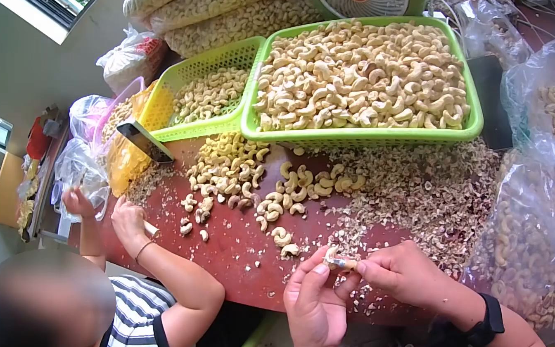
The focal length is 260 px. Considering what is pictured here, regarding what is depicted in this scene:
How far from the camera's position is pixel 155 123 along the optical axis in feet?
1.974

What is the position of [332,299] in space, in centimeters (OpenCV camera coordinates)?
(6.5, 14.5, 26.4)

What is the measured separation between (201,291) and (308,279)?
0.188 metres

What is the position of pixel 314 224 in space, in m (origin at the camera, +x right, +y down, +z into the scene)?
(0.056, 0.076, 0.376)

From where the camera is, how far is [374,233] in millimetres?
332

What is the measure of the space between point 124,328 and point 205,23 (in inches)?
27.22

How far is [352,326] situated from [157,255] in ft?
1.158

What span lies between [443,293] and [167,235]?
0.504 m

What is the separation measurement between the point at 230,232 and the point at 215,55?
431mm

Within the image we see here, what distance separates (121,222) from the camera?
0.352m

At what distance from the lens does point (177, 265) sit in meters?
0.349

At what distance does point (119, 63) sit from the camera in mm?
735

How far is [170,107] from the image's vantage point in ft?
2.096

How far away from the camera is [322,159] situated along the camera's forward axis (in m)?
0.414

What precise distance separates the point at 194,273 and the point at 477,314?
389 millimetres

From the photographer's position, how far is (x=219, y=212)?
45.3cm

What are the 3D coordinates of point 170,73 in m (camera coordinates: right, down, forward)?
(-0.297, -0.289, 0.634)

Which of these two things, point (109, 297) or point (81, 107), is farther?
point (81, 107)

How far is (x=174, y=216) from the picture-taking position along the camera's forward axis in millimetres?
504
